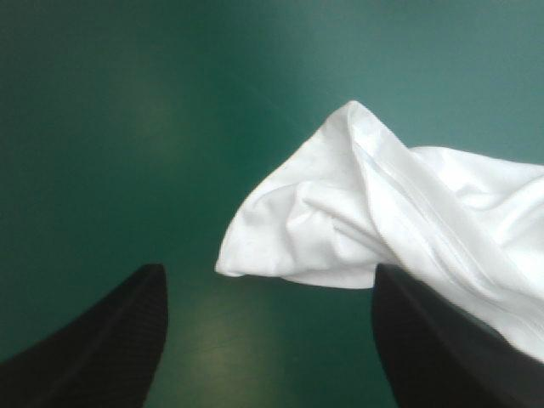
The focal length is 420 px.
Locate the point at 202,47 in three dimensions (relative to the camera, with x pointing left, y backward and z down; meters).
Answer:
(0.050, -0.321, -0.104)

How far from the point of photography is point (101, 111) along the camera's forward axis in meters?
0.339

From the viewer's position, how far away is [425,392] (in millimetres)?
86

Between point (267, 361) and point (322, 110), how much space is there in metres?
0.174

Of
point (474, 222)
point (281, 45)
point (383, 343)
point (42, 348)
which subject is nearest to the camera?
point (42, 348)

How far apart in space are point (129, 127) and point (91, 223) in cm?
8.1

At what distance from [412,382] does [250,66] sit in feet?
0.839

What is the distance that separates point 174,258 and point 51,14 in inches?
9.31

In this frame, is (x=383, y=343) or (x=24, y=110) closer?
(x=383, y=343)

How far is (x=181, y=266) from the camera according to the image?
307mm

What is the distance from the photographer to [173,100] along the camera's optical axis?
1.059 feet

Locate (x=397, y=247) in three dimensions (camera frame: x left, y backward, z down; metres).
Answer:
(-0.073, -0.240, 0.037)

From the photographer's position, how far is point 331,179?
274 mm

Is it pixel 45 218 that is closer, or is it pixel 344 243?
pixel 344 243

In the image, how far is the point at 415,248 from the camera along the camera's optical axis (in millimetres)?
237

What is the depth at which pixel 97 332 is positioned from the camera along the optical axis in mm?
81

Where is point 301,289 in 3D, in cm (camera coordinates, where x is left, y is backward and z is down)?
(-2.2, -28.2, 7.1)

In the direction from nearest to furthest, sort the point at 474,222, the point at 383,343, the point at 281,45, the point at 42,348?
1. the point at 42,348
2. the point at 383,343
3. the point at 474,222
4. the point at 281,45

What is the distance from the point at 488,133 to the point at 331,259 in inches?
4.91

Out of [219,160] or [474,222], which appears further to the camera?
[219,160]

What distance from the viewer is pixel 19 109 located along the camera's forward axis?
36.0 cm

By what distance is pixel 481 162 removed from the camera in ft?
0.823

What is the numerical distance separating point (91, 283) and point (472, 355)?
308mm
